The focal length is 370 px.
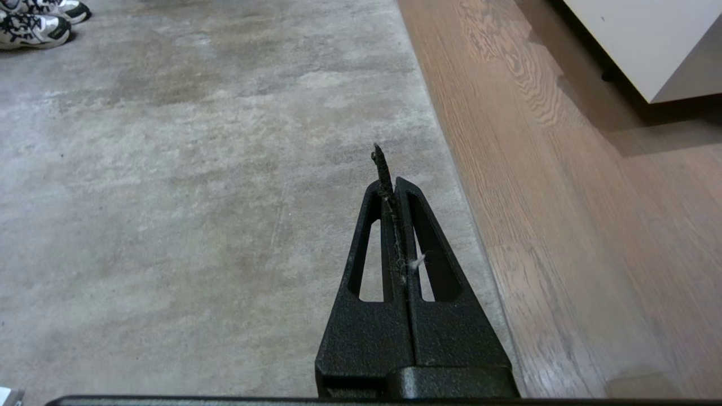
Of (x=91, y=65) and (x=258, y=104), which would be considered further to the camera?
(x=91, y=65)

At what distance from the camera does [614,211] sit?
84.7 cm

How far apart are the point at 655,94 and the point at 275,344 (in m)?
1.01

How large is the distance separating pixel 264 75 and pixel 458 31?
67.0 centimetres

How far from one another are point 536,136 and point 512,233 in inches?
12.46

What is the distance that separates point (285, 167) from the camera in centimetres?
96.5

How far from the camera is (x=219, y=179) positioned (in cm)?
95.7

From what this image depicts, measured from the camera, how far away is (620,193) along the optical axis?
87.1 cm

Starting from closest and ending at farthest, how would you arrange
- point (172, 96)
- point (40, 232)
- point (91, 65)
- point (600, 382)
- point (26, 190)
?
1. point (600, 382)
2. point (40, 232)
3. point (26, 190)
4. point (172, 96)
5. point (91, 65)

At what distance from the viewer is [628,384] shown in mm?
663

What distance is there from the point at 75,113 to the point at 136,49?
1.067ft

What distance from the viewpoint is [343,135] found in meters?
1.01

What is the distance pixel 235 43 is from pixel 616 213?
1259 millimetres

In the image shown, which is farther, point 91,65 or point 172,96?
point 91,65

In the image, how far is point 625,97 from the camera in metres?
1.04

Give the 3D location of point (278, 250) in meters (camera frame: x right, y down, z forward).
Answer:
(-0.190, 0.094, 0.839)

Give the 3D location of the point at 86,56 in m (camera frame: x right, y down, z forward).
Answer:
(-0.967, -0.538, 1.274)

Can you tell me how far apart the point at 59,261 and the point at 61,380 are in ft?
0.92

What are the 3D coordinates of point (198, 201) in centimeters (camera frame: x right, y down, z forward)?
(-41.3, -2.2, 92.4)

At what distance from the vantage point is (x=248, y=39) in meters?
1.27

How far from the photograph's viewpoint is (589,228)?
829mm

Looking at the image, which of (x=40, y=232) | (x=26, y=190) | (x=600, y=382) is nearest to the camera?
(x=600, y=382)
